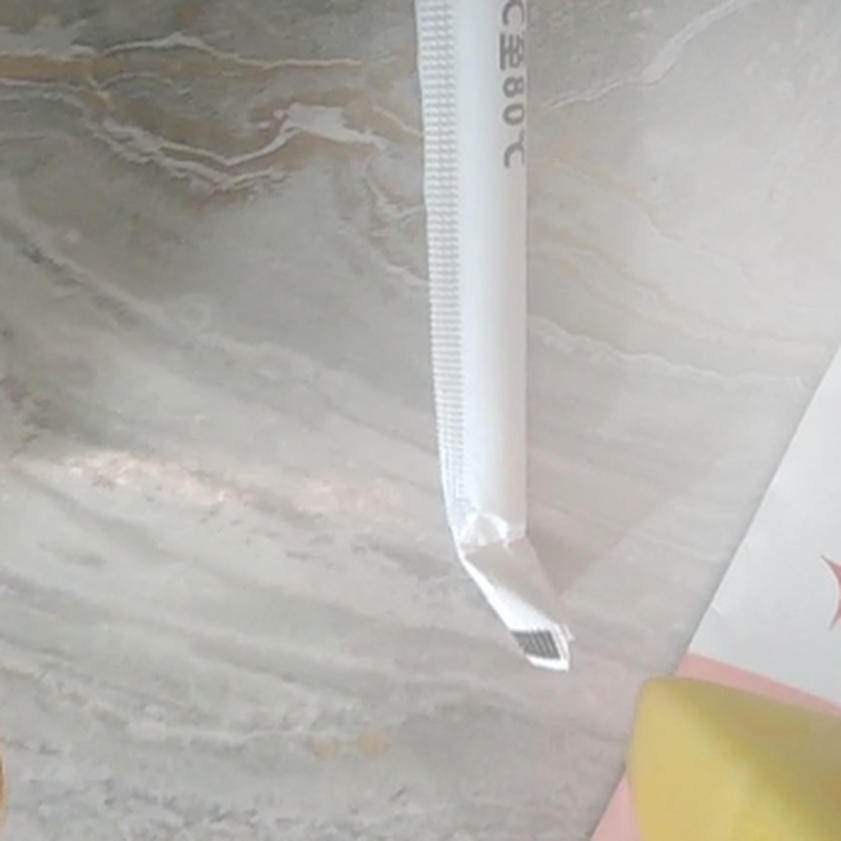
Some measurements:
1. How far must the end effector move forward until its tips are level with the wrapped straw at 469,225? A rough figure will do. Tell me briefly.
Still 4 centimeters.
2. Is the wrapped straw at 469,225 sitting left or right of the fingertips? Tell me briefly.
I'd say right.
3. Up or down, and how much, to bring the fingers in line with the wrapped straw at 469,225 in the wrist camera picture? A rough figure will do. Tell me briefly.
Go 4 centimeters up.
